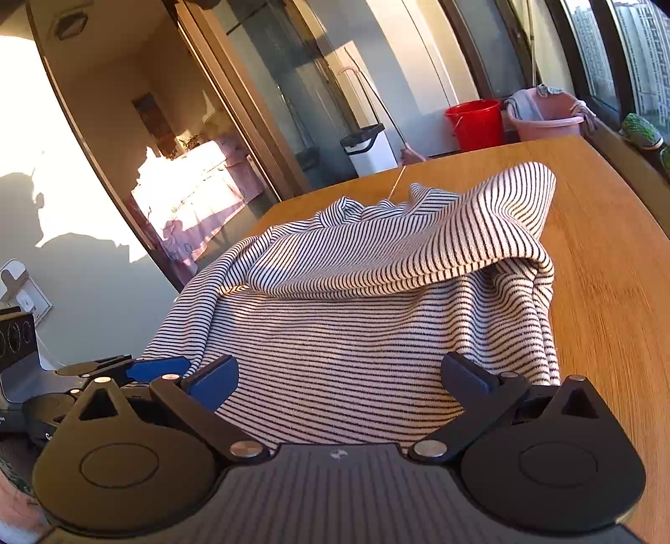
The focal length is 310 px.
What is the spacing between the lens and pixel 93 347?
1.865 ft

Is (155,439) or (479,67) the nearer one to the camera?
(155,439)

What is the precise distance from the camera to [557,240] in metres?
0.301

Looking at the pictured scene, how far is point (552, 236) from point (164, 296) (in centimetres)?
84.8

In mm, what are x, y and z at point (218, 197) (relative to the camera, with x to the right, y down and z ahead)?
(-668, -490, 1591)

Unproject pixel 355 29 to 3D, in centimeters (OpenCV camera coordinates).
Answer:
(9.9, -165.2, 152.2)

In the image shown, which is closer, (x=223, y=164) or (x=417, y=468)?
(x=417, y=468)

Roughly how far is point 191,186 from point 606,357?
170.3 cm

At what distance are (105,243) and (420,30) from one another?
6.459 ft

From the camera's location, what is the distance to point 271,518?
41 mm

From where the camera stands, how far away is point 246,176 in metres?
1.748

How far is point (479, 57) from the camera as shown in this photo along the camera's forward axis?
4.418ft

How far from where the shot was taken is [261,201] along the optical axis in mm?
1851

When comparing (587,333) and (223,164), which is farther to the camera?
(223,164)

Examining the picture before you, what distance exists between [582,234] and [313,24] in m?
2.181

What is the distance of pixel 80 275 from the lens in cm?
55.0

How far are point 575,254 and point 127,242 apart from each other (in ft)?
2.901

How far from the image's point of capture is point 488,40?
4.089ft

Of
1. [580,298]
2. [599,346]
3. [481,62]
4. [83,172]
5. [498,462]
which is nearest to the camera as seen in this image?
[498,462]

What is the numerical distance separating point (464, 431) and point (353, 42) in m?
2.225

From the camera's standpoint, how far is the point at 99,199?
0.581 m

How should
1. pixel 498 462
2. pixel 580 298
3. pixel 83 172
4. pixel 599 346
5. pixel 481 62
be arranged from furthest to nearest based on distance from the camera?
pixel 481 62 → pixel 83 172 → pixel 580 298 → pixel 599 346 → pixel 498 462

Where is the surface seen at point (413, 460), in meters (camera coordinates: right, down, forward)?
(0.015, 0.035, 0.055)
